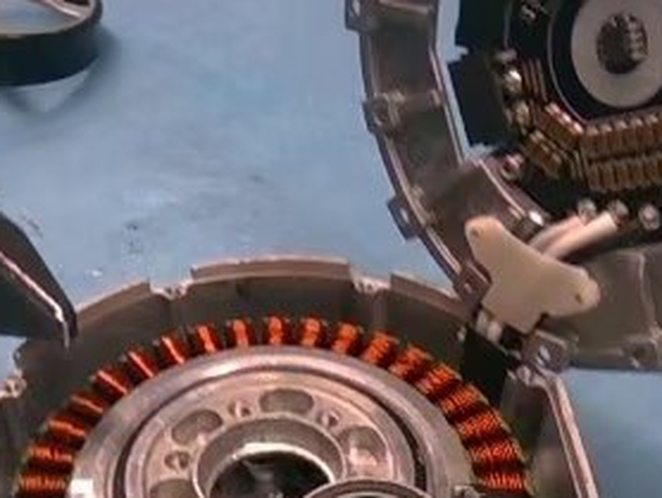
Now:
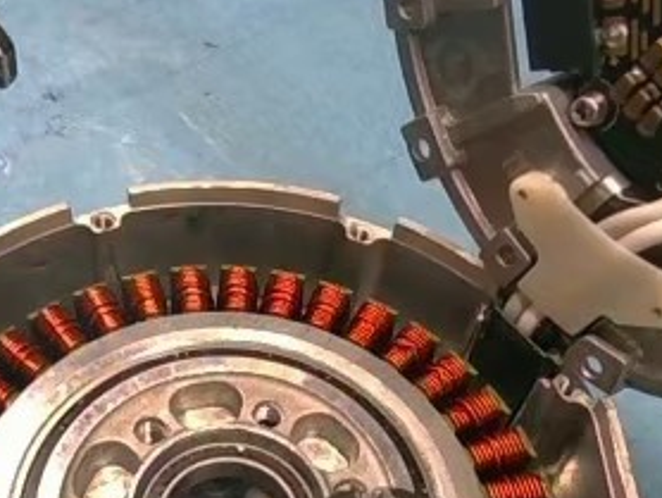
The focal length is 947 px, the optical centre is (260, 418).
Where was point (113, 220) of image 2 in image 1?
[181, 290]
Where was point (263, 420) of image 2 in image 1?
[296, 416]
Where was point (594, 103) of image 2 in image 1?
[515, 162]
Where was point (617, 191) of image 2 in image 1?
[540, 221]
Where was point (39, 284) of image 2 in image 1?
[127, 338]
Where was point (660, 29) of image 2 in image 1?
[547, 102]
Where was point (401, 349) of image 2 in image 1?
[401, 363]
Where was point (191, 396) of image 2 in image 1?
[241, 403]
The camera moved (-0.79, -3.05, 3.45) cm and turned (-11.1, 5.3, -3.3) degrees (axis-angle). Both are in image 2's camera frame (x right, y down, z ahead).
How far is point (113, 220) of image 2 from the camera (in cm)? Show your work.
Match in image 1: (181, 290)
Lens distortion: small
With the camera's turn undone = (181, 290) rotated by (11.1, -5.3, 3.3) degrees = (99, 85)
Shift in y = 85 − 220 = -135 px
Pixels from centre = 85 − 418 = -333 px
Depth = (focal length × move down − pixels from centre × move ahead) ÷ shift = (947 × (-3.05) − (-333) × 3.45) ÷ (-135) = (-2888.35 − (-1148.85)) ÷ (-135) = -1739.5 ÷ (-135) = 12.9 cm
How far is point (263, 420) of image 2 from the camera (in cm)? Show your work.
Match in image 1: (296, 416)
Lens distortion: small
With the camera's turn undone = (296, 416) rotated by (11.1, -5.3, 3.3) degrees = (213, 230)
Shift in y = 230 − 420 = -190 px
Pixels from centre = 230 − 418 = -188 px
Depth = (focal length × move down − pixels from centre × move ahead) ÷ shift = (947 × (-3.05) − (-188) × 3.45) ÷ (-190) = (-2888.35 − (-648.6)) ÷ (-190) = -2239.75 ÷ (-190) = 11.8 cm
